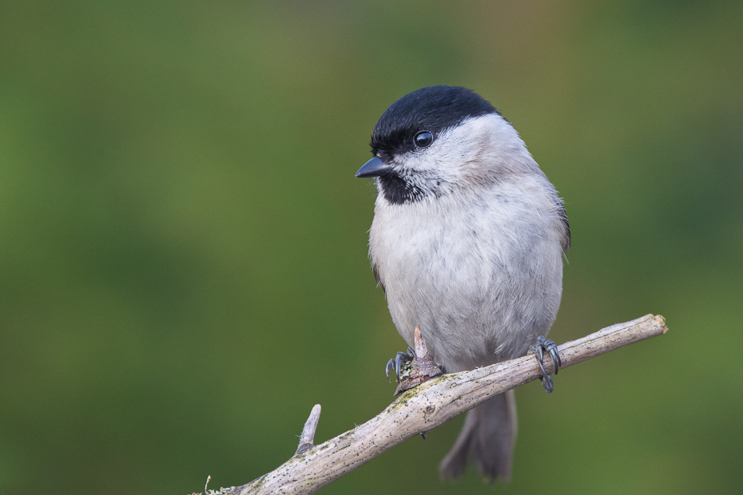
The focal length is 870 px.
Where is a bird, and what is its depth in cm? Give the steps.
Location: (467, 251)
Endpoints: (439, 85), (506, 478)
Size in pixels = √((506 − 439)² + (478 − 85)²) = 399 px
Physical size ≈ 10.7 cm
Depth = focal length × physical size ÷ size in pixels = 870 × 10.7 ÷ 399 = 23.3 cm
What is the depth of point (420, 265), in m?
0.226
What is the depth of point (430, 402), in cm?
19.8
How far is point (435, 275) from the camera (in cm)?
22.6
